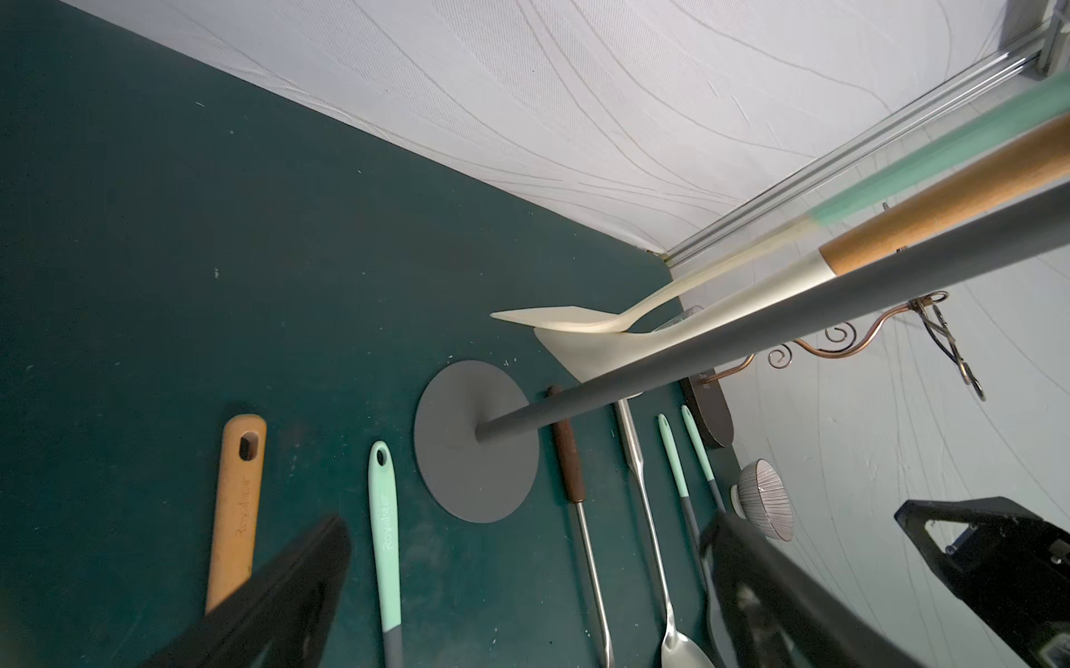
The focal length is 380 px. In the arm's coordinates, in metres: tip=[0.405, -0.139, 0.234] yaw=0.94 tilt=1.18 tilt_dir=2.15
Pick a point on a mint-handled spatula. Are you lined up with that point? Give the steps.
Mint-handled spatula: pixel (380, 465)
Spot straight below the gripper: (306, 562)
Error right in the image ≈ 0.033 m
Error up in the image ≈ 0.060 m
Image right, in the arm's axes = (cos(yaw), sin(yaw)) = (cos(0.94), sin(0.94)) = (0.590, 0.808)
Image up, in the arm's axes = (-sin(yaw), cos(yaw)) = (-0.808, 0.590)
Move = error right × image right + error up × image up = 0.033 × (0.590, 0.808) + 0.060 × (-0.808, 0.590) = (-0.029, 0.062) m
Goal = tip + move = (0.405, -0.139) + (-0.029, 0.062) = (0.376, -0.077) m
Distance to move = √((-0.029)² + 0.062²) = 0.068 m
Lined up (within 0.02 m)? 0.068 ≥ 0.02, so no
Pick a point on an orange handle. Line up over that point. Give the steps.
Orange handle: pixel (247, 430)
Spot straight below the gripper: (306, 562)
Error right in the image ≈ -0.056 m
Error up in the image ≈ 0.065 m
Image right, in the arm's axes = (cos(yaw), sin(yaw)) = (cos(0.94), sin(0.94)) = (0.590, 0.808)
Image up, in the arm's axes = (-sin(yaw), cos(yaw)) = (-0.808, 0.590)
Move = error right × image right + error up × image up = -0.056 × (0.590, 0.808) + 0.065 × (-0.808, 0.590) = (-0.086, -0.007) m
Goal = tip + move = (0.405, -0.139) + (-0.086, -0.007) = (0.319, -0.146) m
Distance to move = √((-0.086)² + (-0.007)²) = 0.086 m
Lined up already (within 0.02 m)? 0.086 ≥ 0.02, so no
